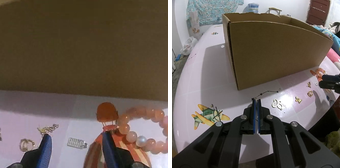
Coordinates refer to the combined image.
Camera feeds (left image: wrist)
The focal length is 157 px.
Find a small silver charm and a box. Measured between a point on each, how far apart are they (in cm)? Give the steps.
Small silver charm: pixel (77, 142), depth ~ 14.0 cm
Box: pixel (77, 43), depth ~ 10.5 cm
Offset across the image ~ 7.9 cm
Depth offset = 14.0 - 10.5 = 3.5 cm
Total distance = sqrt(offset across the image**2 + depth offset**2) = sqrt(7.9**2 + 3.5**2) = 8.6 cm
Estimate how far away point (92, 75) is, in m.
0.13
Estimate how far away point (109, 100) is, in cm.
15.8
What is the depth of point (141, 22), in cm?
7.9
